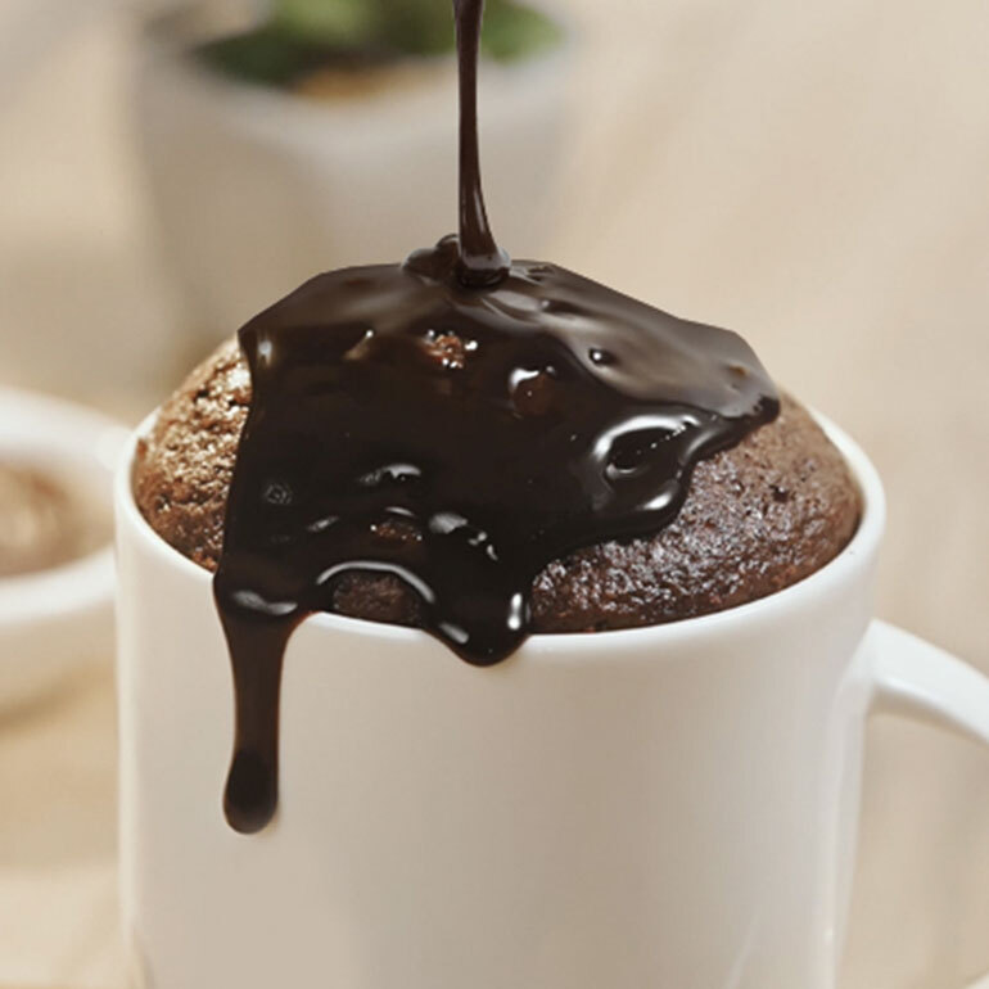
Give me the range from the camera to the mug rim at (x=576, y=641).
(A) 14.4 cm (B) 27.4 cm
(B) 27.4 cm
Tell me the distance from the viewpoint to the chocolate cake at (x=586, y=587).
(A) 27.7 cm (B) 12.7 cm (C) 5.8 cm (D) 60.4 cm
(A) 27.7 cm
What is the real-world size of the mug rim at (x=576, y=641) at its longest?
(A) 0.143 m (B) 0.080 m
(B) 0.080 m
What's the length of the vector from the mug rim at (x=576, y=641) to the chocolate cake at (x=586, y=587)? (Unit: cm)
0.6 cm
